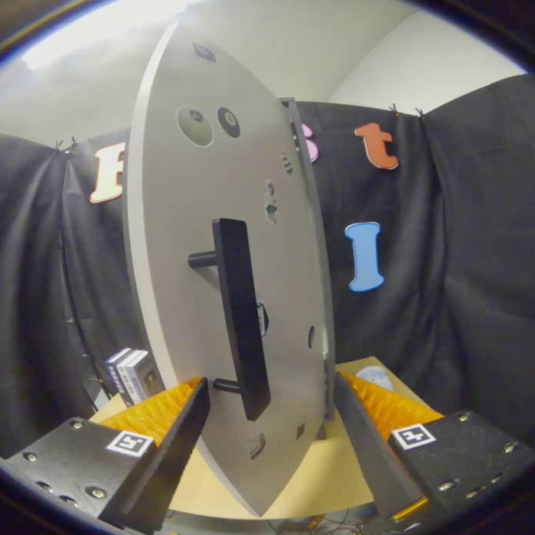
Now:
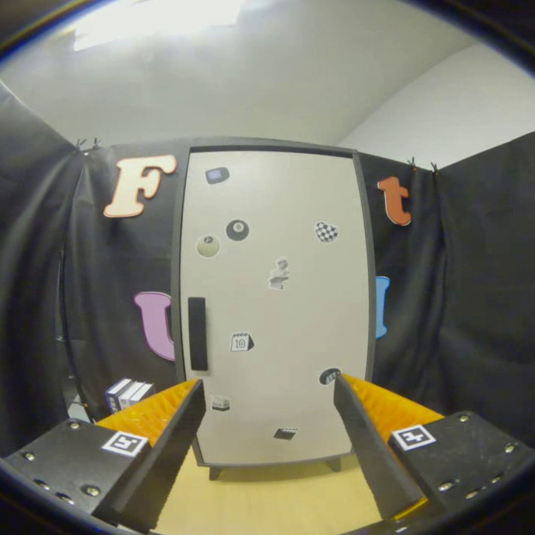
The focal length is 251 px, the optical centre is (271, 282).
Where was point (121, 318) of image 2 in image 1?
[120, 291]
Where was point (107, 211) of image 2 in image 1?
[93, 198]
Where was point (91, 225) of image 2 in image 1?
[82, 213]
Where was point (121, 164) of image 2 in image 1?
[98, 154]
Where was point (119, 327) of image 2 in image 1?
[118, 302]
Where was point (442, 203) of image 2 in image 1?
[433, 145]
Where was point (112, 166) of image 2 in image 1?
[92, 157]
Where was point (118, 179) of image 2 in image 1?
[98, 168]
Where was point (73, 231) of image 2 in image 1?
[67, 221]
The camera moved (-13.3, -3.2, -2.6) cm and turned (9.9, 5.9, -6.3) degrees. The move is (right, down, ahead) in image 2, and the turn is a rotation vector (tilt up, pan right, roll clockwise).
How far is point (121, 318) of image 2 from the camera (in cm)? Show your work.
In image 1: (120, 291)
Lens distortion: too large to triangulate
Depth by eye ~ 76.3 cm
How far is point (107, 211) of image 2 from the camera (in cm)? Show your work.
In image 1: (93, 198)
Lens distortion: too large to triangulate
Depth by eye ~ 74.8 cm
